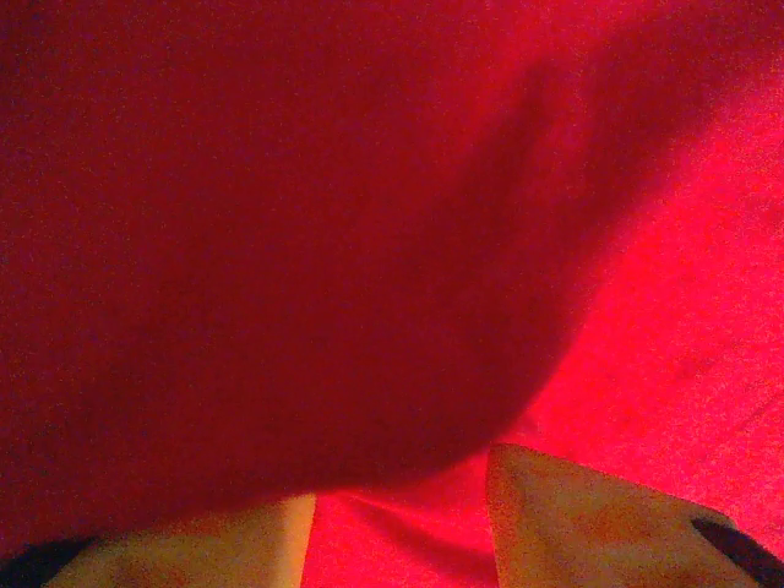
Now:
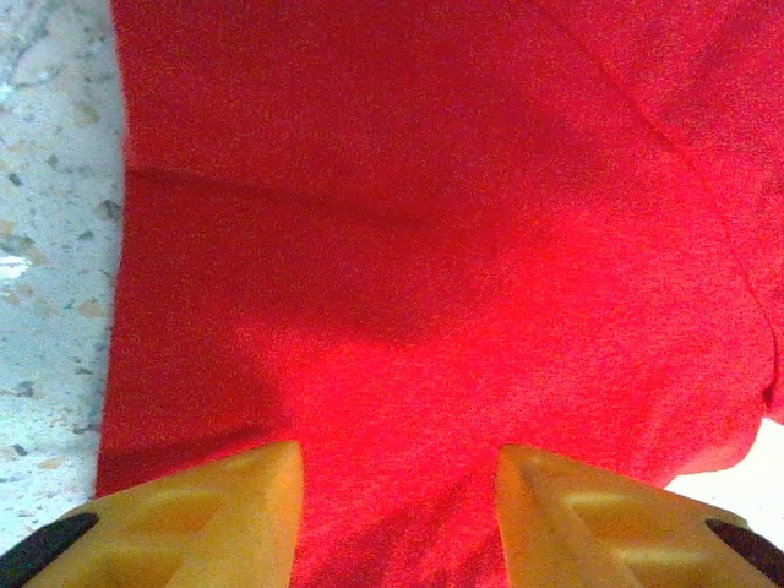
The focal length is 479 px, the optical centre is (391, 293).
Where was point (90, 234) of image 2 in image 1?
out of view
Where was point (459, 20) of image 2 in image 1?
out of view
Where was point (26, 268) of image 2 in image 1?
out of view
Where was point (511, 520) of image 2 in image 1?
on the gripper
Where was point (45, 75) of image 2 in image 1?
out of view
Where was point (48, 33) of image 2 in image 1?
out of view
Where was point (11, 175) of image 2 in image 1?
out of view
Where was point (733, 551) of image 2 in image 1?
on the gripper
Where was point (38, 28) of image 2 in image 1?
out of view
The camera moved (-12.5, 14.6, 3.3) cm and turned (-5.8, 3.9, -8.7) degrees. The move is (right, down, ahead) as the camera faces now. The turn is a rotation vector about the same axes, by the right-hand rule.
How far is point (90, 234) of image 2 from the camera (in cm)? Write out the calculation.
Same point in image 1: out of view, so can't triangulate
Depth by eye ≈ 7.4 cm
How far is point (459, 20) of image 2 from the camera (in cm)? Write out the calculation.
Same point in image 1: out of view, so can't triangulate
Depth by eye ≈ 7.5 cm
